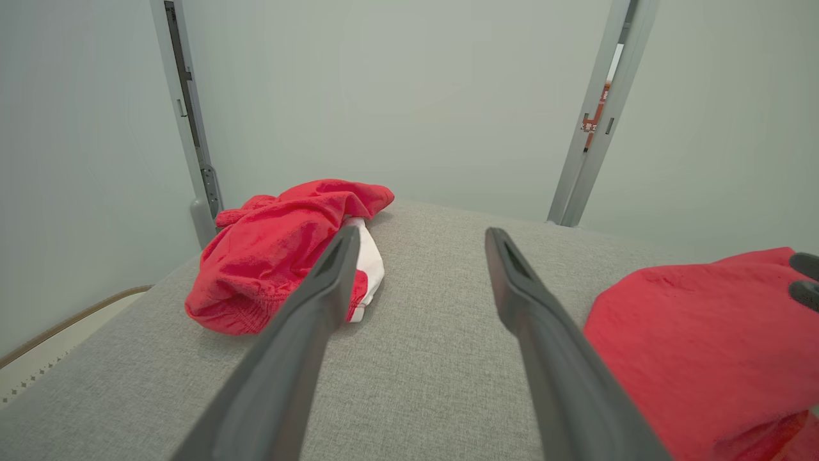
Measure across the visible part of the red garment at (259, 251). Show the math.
True size: about 18.2 cm
Endpoints: (193, 318), (333, 179)
Size in pixels = sqrt((333 - 193)^2 + (318 - 179)^2) = 197 px
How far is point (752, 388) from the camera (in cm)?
19.7
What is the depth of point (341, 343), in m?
0.251
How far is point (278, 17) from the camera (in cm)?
69.5
